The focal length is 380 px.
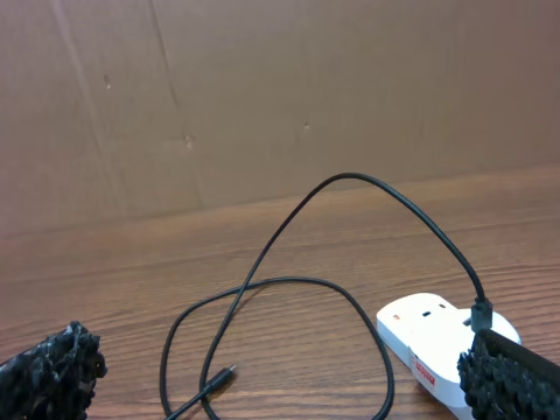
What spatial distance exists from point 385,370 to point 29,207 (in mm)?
657

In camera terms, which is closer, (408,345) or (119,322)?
(408,345)

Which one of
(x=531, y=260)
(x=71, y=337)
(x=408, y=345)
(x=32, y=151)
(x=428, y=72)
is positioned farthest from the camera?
(x=32, y=151)

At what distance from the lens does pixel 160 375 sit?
1.099 feet

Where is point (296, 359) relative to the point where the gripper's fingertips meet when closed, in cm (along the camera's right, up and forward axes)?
(1.3, -9.4, 23.0)

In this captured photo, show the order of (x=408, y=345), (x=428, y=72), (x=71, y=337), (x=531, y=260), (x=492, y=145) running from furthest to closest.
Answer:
(x=492, y=145), (x=428, y=72), (x=531, y=260), (x=408, y=345), (x=71, y=337)

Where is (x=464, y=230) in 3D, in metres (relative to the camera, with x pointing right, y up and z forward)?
(0.228, -0.025, 0.462)

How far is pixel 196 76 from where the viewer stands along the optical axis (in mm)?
568

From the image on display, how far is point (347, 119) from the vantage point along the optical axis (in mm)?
584

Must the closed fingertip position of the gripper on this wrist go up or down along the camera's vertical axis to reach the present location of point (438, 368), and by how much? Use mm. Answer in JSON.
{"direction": "down", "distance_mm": 63}

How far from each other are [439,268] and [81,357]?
386 mm

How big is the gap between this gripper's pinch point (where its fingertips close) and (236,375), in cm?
25.3

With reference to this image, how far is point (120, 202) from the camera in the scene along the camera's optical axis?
660 mm

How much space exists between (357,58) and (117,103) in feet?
1.221

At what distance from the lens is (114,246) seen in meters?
0.578

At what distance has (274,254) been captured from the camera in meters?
0.483

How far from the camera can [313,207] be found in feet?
1.926

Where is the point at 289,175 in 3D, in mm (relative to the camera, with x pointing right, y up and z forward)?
(17, 57, 626)

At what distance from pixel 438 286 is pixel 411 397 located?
13.6cm

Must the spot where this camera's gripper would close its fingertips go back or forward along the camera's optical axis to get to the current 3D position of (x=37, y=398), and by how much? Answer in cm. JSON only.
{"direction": "back", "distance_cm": 2.2}

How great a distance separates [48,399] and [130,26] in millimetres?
582

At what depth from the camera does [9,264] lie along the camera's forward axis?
58.4cm

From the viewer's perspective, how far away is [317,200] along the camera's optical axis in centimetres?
61.1

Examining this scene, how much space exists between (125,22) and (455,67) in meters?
0.482

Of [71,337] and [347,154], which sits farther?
[347,154]

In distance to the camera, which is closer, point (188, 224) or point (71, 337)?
point (71, 337)

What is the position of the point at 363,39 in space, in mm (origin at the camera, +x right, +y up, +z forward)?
(119, 244, 536)
